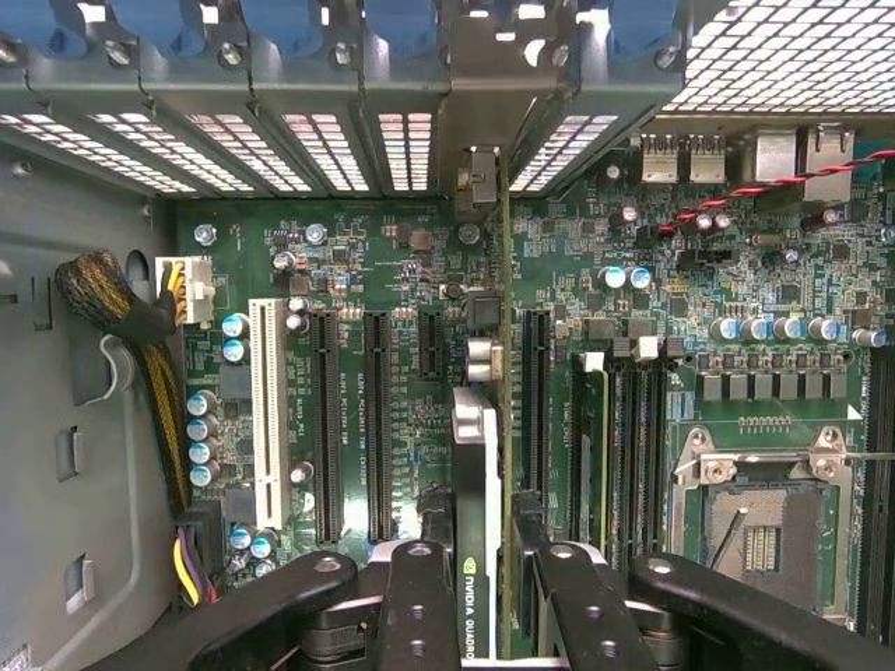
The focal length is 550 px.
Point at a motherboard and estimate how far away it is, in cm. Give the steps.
Pixel: (691, 366)
Opposite edges: (189, 401), (873, 404)
Size in pixels = √((873 - 189)² + (404 - 401)²) = 684 px
Real size ≈ 27.2 cm
Distance from the camera = focal length · real size / size in pixels = 550 · 27.2 / 684 = 21.9 cm
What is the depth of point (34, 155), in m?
0.139
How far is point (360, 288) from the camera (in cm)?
21.1
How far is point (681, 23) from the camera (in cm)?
10.2
